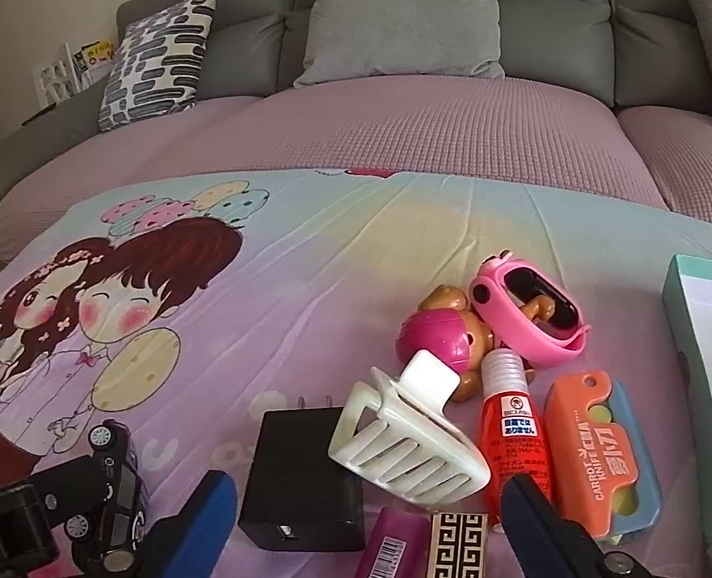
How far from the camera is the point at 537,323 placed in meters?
0.194

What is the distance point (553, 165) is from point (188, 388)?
38.3 cm

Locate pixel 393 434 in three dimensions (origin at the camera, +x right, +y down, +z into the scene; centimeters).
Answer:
(1.2, 4.5, 12.5)

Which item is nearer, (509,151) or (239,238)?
(239,238)

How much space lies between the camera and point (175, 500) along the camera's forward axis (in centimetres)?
15.7

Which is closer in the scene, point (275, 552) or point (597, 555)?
point (597, 555)

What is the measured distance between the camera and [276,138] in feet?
1.761

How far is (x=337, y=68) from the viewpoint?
74.8cm

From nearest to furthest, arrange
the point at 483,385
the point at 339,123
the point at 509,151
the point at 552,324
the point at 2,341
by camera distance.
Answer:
the point at 483,385
the point at 552,324
the point at 2,341
the point at 509,151
the point at 339,123

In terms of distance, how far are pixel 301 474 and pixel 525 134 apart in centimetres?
44.7

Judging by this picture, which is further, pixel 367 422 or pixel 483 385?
pixel 483 385

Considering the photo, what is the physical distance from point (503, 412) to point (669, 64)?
0.893 m

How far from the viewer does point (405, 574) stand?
119mm

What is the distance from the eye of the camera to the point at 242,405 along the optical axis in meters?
0.194

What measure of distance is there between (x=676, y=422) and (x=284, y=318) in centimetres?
21.1

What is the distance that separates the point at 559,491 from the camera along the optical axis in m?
0.127

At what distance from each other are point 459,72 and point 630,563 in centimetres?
78.7

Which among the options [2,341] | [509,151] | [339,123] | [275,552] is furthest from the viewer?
[339,123]

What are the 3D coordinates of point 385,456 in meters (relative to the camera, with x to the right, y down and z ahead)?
(0.010, 0.055, 0.130)

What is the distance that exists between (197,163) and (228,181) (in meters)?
0.153

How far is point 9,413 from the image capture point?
21.3 centimetres

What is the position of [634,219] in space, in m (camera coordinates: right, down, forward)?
(0.213, -0.063, 0.274)

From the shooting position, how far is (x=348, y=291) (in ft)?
0.806
